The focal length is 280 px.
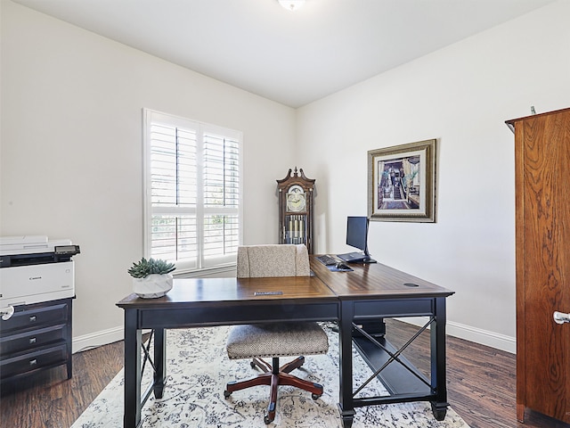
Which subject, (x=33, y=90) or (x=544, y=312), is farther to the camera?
(x=33, y=90)

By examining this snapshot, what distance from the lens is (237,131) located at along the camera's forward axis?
385 centimetres

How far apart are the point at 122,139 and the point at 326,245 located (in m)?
2.88

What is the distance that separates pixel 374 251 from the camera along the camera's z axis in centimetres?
355

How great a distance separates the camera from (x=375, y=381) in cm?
208

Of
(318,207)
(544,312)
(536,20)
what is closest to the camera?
(544,312)

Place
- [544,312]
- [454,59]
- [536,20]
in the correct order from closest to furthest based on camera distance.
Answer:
[544,312]
[536,20]
[454,59]

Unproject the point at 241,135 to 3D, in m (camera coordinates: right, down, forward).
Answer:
(-0.59, -1.09, 3.89)

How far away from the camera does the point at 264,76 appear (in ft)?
11.5

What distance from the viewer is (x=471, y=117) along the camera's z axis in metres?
2.75

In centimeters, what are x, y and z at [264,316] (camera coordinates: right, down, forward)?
(-11, 58, 161)

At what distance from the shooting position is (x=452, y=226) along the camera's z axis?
113 inches

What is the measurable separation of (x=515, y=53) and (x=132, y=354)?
3.69 meters

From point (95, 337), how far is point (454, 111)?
4147 mm

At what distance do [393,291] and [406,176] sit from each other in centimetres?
192

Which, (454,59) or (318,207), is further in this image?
(318,207)

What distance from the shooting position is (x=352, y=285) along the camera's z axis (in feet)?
5.98

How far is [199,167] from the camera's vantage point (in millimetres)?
3420

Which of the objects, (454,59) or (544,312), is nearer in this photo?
(544,312)

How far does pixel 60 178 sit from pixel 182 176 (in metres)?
1.12

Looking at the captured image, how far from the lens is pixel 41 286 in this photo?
207 centimetres

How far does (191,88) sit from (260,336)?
2.96m

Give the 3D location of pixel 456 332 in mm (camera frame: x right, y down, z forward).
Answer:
(1740, 1198, 2867)
